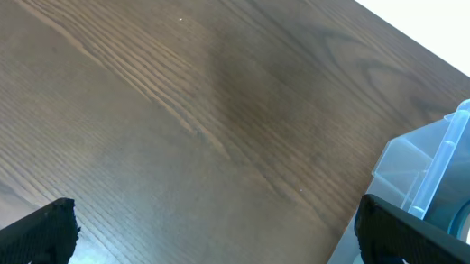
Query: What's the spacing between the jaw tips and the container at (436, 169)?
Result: It's 299 millimeters.
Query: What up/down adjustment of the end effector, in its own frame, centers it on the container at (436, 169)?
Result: You'd move 110 millimeters down.
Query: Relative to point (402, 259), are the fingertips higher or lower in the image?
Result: The fingertips are higher in the image.
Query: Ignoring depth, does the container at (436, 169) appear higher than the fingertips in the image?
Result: Yes.
